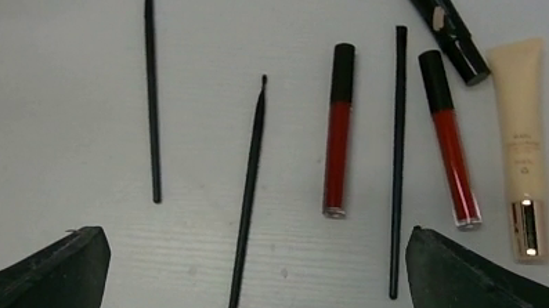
In a horizontally mirrored copy of this shot, the tan tube located at (x=522, y=149) sits on which side of the black tube located at (x=436, y=10), right or left? left
Sliding the black tube located at (x=436, y=10) straight sideways out of the frame, which way is the longer trip, right or left? left
Asked to hand over the left-hand one of the two as seen in the picture, which would you give, the tan tube located at (x=522, y=149) or the red gloss tube located at (x=338, y=131)? the red gloss tube
